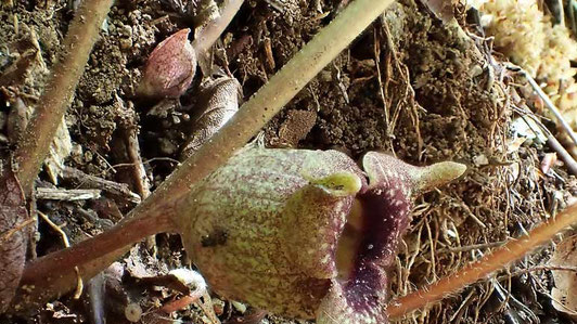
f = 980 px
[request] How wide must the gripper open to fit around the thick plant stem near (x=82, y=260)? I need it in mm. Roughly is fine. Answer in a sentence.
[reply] The physical width of the thick plant stem near (x=82, y=260) comes out to 3mm.
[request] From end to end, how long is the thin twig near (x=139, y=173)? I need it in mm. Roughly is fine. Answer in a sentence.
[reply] The longest visible dimension of the thin twig near (x=139, y=173) is 12mm.
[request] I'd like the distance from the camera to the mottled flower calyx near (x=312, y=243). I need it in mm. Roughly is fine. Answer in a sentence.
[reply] The z-distance from the camera to the mottled flower calyx near (x=312, y=243) is 65mm.
